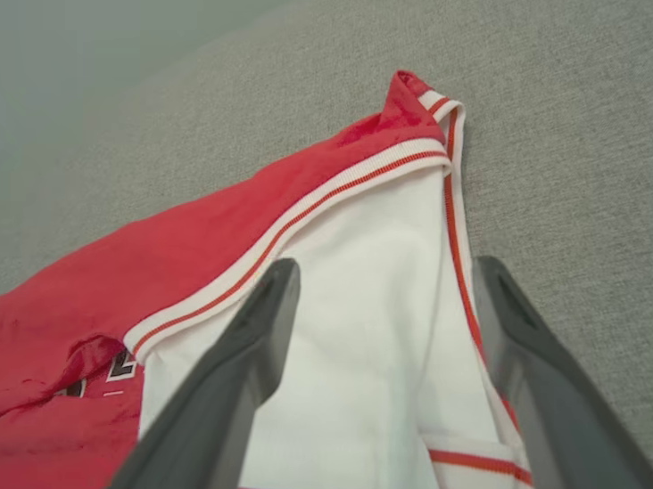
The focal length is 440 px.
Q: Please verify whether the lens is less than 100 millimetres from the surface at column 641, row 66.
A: No
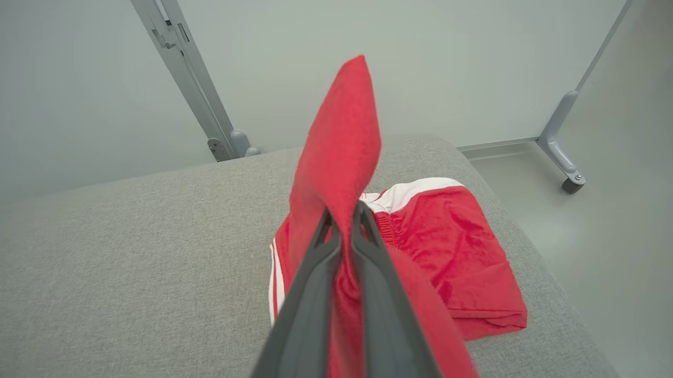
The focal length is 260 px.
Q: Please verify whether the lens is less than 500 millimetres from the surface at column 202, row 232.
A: Yes
